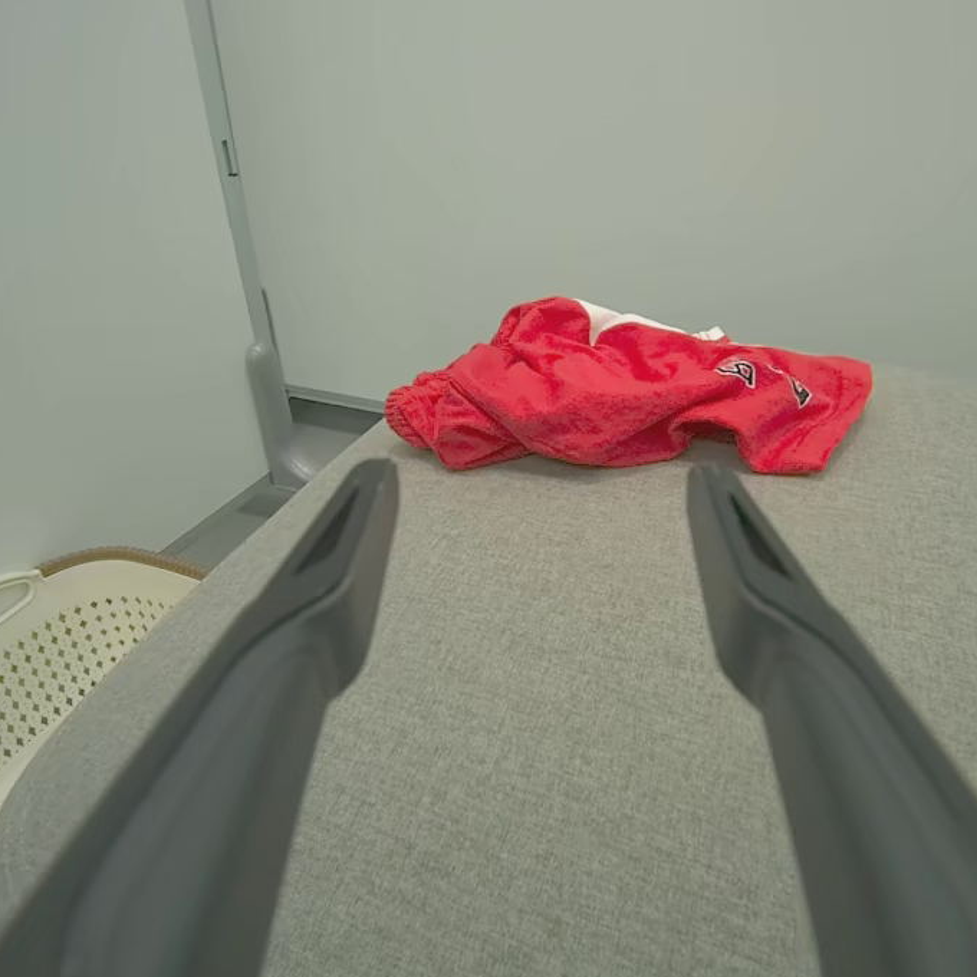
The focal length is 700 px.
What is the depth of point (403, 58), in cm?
79.5
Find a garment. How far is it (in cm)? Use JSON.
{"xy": [594, 388], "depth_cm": 34.8}
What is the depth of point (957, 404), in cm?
41.9
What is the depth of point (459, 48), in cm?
77.0
